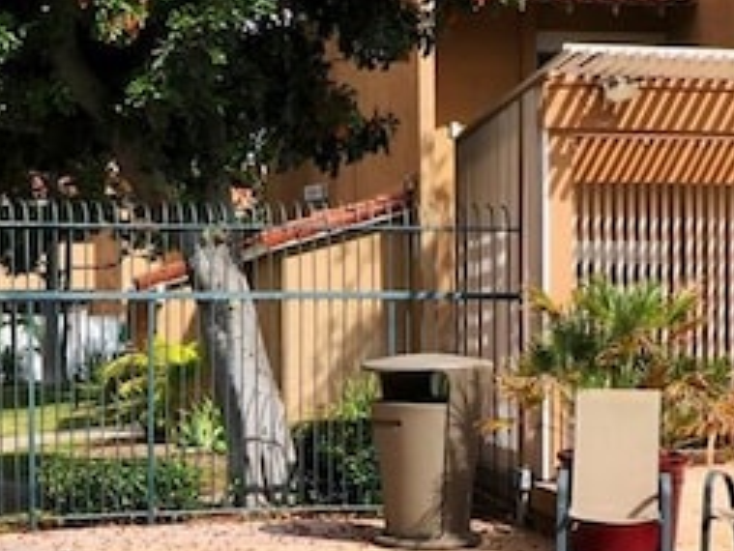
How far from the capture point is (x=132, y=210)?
14.1 metres

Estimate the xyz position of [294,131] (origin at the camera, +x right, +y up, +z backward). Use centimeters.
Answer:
(-67, 132, -1461)

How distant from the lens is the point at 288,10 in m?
13.4

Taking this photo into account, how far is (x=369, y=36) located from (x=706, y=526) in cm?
621

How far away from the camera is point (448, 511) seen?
11014mm

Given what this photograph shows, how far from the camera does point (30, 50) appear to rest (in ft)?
42.8

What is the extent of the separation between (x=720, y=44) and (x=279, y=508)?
10513mm

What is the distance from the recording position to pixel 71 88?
1302 cm

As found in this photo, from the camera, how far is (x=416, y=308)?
16.4 metres

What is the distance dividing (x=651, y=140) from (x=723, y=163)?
3.33ft

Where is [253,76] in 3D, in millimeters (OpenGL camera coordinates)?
(-960, 1681, -13497)

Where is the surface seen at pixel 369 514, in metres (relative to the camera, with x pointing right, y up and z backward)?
(0.02, -1.95, -12.84)

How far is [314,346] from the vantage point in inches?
756

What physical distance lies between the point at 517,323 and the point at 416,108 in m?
6.90

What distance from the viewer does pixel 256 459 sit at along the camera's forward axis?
13.5 meters

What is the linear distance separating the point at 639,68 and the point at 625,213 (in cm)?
197

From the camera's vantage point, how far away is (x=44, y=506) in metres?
12.8
